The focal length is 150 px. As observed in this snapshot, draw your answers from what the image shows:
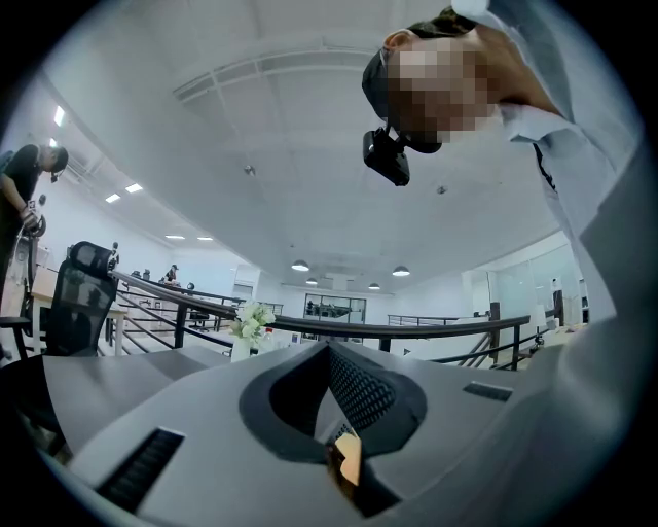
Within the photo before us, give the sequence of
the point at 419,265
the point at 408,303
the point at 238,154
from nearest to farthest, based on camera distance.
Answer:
the point at 238,154 < the point at 419,265 < the point at 408,303

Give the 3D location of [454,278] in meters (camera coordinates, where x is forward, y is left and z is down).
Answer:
(3.755, -3.583, 0.438)

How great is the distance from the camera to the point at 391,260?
5.831 m

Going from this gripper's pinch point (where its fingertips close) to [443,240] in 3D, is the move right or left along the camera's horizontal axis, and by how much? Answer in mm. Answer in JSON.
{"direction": "right", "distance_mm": 3125}

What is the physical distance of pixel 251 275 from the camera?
560.3cm

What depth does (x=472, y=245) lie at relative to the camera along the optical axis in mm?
2789

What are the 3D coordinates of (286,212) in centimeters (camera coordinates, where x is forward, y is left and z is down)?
(399.1, 117.3, -136.3)

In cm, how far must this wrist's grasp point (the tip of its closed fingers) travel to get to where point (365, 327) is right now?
81.5

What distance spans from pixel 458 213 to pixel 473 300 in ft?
7.826

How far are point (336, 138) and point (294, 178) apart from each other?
1.225 meters

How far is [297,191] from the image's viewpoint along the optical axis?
10.845 ft

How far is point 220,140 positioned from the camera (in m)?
2.020

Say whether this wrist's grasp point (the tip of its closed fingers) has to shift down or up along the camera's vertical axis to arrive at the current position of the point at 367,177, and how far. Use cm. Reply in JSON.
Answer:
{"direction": "up", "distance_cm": 172.2}

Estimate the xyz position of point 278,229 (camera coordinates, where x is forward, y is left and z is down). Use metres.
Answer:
(4.781, 1.660, -1.095)

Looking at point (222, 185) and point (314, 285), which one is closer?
point (222, 185)

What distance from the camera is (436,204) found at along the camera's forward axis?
9.883ft

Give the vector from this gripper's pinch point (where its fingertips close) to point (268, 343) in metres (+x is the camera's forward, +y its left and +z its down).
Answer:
(0.430, 0.244, 0.256)

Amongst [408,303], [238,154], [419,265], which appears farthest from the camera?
[408,303]

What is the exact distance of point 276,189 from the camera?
3.262 metres

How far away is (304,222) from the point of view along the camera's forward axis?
4364 millimetres

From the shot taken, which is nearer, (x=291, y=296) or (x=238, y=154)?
(x=238, y=154)

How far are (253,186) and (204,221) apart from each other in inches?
53.65

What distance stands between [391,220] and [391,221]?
3.2 centimetres

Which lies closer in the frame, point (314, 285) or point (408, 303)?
point (408, 303)

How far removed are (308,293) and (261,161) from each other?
211.53 inches

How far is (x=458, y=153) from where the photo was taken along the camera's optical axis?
6.026ft

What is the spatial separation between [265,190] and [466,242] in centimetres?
485.8
